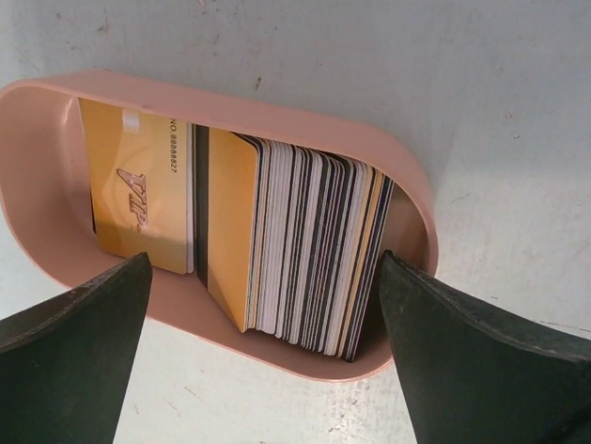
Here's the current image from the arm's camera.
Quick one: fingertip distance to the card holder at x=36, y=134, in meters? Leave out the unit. 0.130
